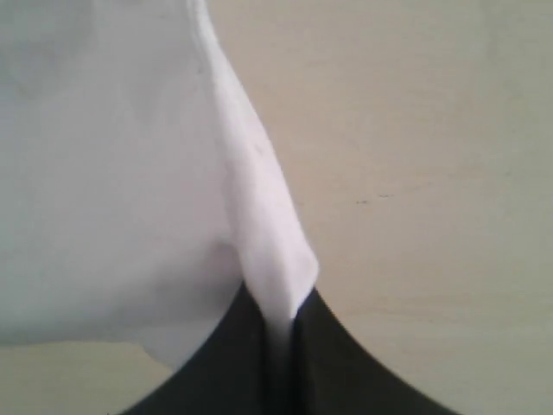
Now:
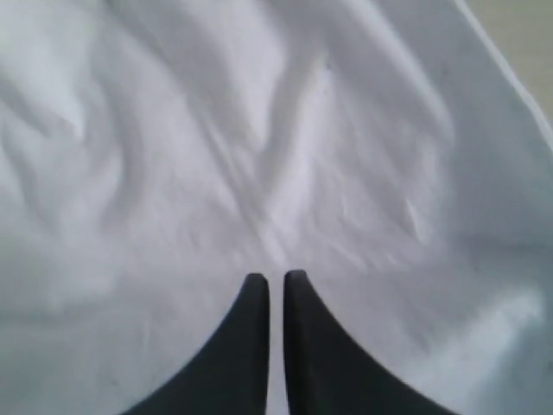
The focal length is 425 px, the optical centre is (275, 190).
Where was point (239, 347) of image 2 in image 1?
on the gripper
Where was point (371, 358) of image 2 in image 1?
on the gripper
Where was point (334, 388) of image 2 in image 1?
on the gripper
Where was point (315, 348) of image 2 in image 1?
on the gripper
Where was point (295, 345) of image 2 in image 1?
on the gripper
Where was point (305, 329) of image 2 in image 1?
on the gripper
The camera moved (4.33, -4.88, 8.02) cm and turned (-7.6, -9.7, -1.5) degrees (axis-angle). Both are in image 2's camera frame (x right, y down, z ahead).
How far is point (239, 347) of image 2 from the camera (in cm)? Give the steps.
Match in image 1: it moves with the camera, so can't triangulate
Depth by eye ≈ 7.9 cm
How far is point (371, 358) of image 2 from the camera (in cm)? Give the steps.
Match in image 1: it moves with the camera, so can't triangulate
Depth by eye ≈ 7.7 cm
